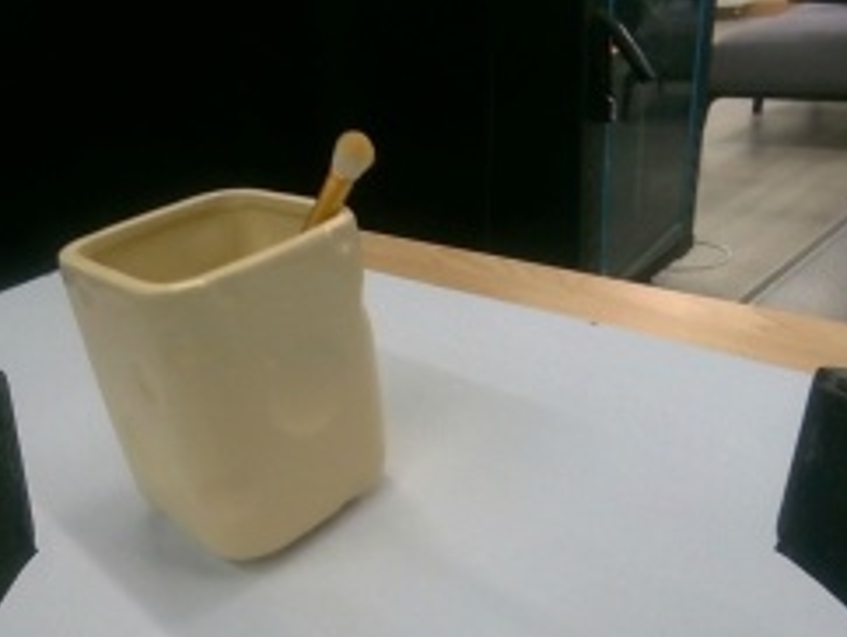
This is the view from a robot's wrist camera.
[request] How far back from the lens is the cream square cup at pixel <236, 369>?
1) 65 centimeters 2) 23 centimeters 3) 33 centimeters 4) 46 centimeters
[reply] 2
[request] What distance separates the cream square cup at pixel <236, 369> from the thin wooden stick at pixel <341, 173>?
1) 14 centimeters 2) 8 centimeters
[reply] 2
[request] Can you tell how far the thin wooden stick at pixel <341, 173> is from the camera?
1) 25 centimeters 2) 44 centimeters
[reply] 1
[request] Any idea how wide the cream square cup at pixel <236, 369> is?
1) 6 centimeters 2) 10 centimeters 3) 15 centimeters 4) 4 centimeters
[reply] 2
